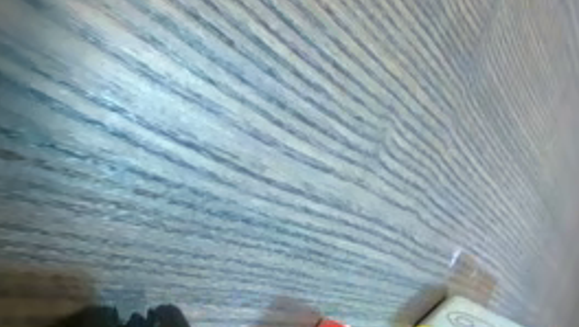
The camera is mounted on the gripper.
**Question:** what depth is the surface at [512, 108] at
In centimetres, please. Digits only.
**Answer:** 24.8

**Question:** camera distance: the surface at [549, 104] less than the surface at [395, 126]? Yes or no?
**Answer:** No

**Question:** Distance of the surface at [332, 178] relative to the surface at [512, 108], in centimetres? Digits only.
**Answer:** 12.2

